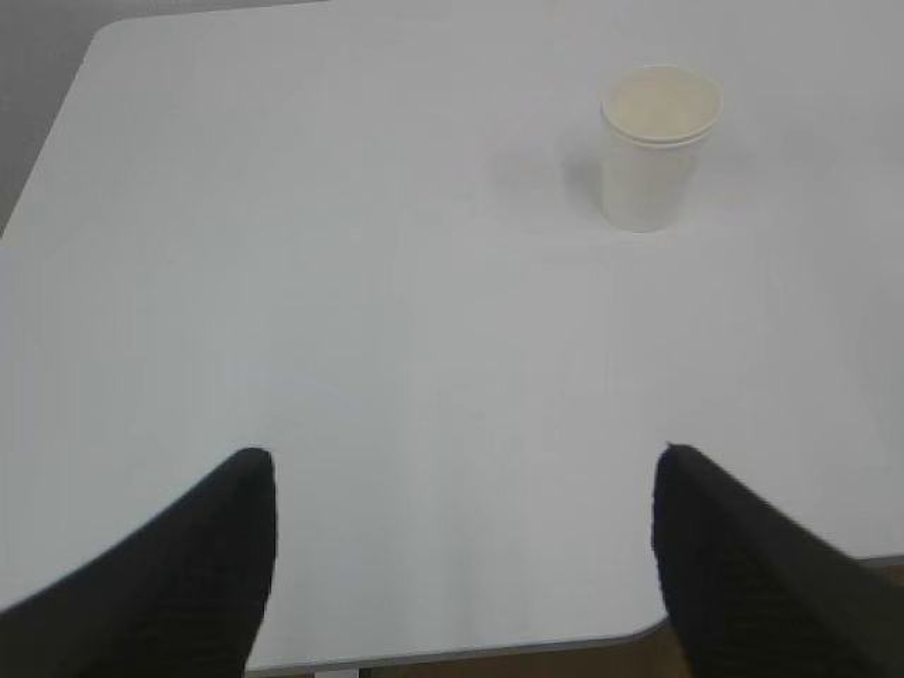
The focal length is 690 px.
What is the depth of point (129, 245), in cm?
48.3
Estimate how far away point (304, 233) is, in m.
0.478
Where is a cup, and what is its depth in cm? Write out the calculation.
Pixel: (660, 112)
Edges: (615, 225), (676, 67)
Apparent size = √((676 - 615)² + (225 - 67)²) = 169 px
Actual size ≈ 10.4 cm
Depth = focal length · actual size / apparent size = 690 · 10.4 / 169 = 42.5 cm
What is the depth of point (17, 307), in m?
0.455
